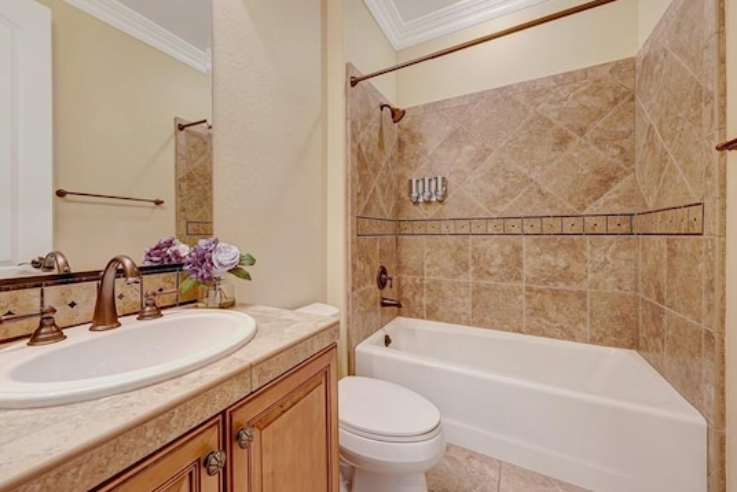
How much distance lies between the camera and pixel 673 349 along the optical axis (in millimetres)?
1483

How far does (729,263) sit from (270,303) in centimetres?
166

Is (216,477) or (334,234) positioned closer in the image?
(216,477)

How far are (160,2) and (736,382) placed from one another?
222 cm

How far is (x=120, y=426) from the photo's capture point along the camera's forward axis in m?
0.39

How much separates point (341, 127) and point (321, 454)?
1.49 metres

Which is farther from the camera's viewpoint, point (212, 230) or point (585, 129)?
point (585, 129)

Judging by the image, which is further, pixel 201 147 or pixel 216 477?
pixel 201 147

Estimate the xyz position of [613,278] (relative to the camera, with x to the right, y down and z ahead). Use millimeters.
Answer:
(1356, 172, 1881)

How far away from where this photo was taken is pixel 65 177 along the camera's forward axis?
0.72 meters

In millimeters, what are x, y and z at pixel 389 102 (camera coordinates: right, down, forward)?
(137, -1064, 2260)

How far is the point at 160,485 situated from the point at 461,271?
2005 mm

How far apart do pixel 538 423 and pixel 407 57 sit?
95.5 inches

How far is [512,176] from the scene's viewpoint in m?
2.05

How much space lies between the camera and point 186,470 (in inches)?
19.2

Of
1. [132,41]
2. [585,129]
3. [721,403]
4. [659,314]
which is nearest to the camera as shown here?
[132,41]

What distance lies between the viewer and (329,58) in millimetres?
1704

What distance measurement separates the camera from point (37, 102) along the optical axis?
25.8 inches

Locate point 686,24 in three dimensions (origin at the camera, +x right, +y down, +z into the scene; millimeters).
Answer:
(1271, -903, 1334)

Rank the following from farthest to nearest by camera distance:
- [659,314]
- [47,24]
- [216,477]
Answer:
1. [659,314]
2. [47,24]
3. [216,477]

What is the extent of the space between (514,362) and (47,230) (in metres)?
2.28

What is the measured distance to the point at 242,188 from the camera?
123 cm

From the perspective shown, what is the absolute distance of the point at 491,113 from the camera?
2.07m
